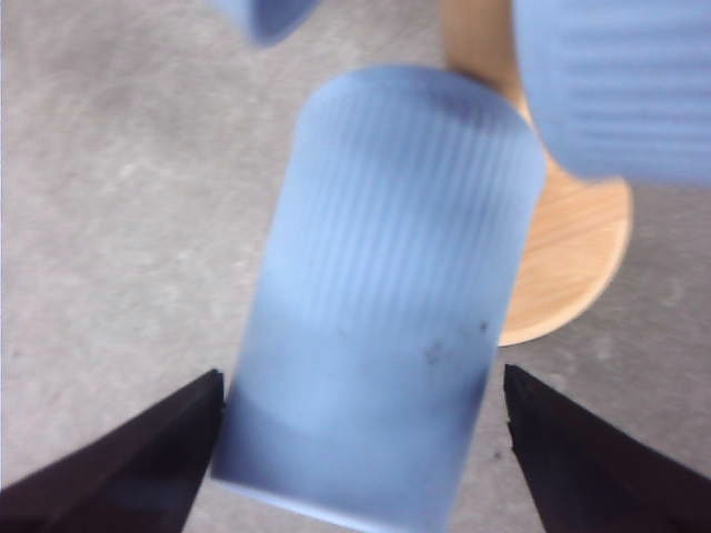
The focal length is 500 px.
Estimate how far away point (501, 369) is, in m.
0.258
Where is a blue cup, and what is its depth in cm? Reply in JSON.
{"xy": [416, 177], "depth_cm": 10.6}
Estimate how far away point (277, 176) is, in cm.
30.9
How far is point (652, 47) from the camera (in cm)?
6.4
